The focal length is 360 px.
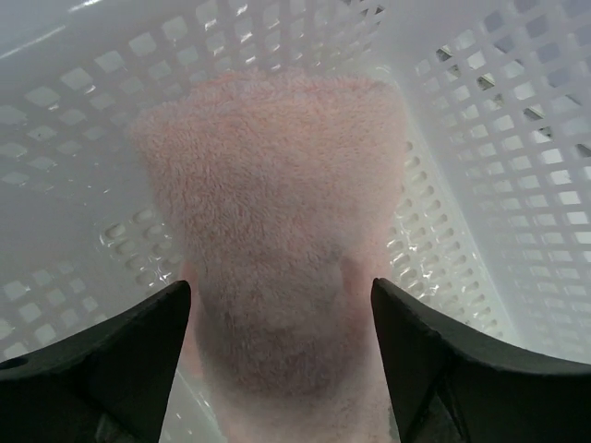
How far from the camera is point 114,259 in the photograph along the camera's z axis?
7.28 inches

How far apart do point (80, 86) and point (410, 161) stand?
0.159 m

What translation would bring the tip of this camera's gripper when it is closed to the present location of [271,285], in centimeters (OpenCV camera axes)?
(-0.4, 0.0, -0.6)

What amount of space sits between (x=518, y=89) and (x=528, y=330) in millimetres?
144

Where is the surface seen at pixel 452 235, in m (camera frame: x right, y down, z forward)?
(0.089, 0.007, 0.210)

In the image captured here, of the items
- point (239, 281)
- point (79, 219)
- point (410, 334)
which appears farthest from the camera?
point (79, 219)

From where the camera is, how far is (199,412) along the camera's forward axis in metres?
0.199

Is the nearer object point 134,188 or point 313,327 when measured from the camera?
point 313,327

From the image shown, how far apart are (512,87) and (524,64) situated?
0.011m

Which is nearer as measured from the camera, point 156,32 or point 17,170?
point 156,32

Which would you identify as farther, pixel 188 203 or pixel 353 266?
pixel 353 266

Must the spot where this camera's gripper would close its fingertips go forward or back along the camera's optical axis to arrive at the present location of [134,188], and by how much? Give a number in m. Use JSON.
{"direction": "forward", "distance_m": 0.032}

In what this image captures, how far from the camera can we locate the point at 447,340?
8.3 centimetres

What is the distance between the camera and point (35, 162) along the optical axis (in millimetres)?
126

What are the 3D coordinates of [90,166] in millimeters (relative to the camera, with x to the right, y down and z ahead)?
(-87, -24, 147)

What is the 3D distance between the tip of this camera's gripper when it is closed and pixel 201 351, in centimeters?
4.5

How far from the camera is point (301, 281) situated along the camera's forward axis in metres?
0.144

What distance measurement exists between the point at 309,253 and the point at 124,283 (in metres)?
0.106

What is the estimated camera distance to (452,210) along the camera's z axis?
20.8 cm

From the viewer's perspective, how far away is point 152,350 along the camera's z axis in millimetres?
101

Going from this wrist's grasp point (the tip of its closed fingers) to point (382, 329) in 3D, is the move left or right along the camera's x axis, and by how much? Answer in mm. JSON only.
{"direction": "right", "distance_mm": 35}

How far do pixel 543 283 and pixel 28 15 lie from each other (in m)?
0.239

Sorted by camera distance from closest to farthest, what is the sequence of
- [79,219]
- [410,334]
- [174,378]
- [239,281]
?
1. [410,334]
2. [174,378]
3. [239,281]
4. [79,219]

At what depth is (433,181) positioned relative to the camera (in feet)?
0.673

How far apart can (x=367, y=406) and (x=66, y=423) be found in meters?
0.124

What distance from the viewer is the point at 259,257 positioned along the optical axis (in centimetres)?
14.1

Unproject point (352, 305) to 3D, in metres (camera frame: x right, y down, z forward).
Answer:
(0.022, 0.034, 0.154)
